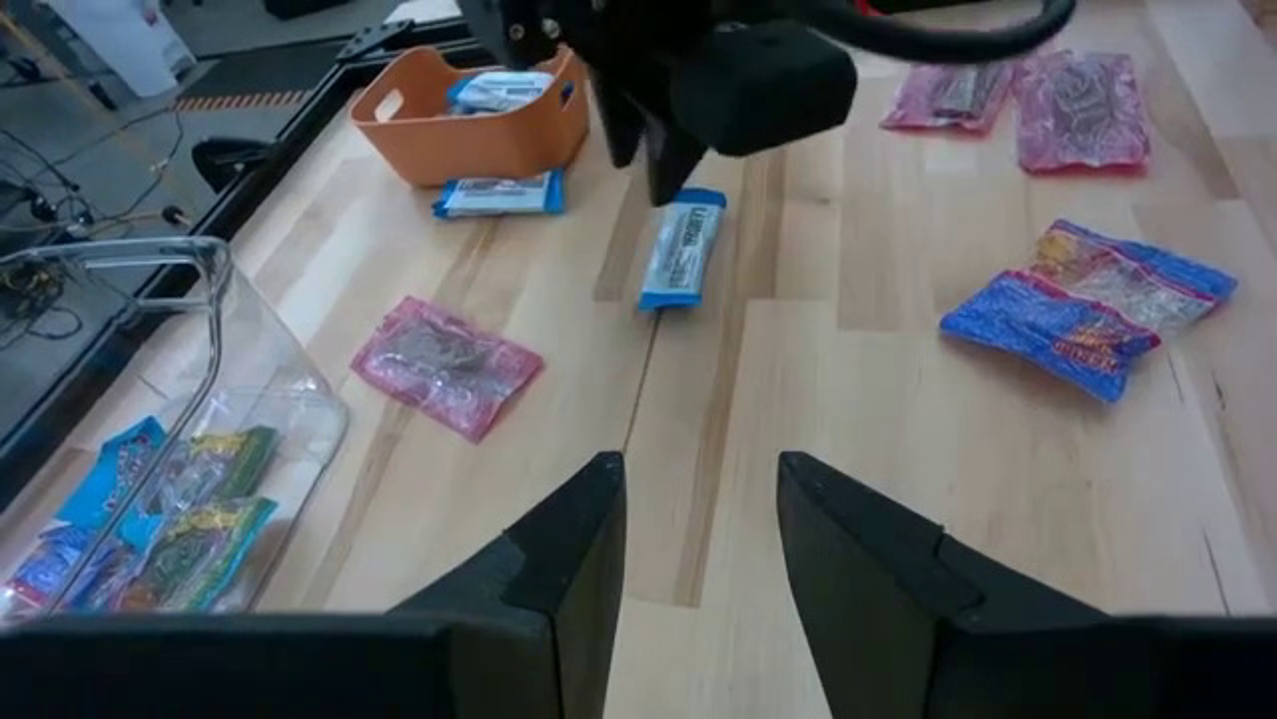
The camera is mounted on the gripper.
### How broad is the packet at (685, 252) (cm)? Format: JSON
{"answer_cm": 3.1}

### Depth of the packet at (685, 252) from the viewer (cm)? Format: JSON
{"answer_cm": 34.2}

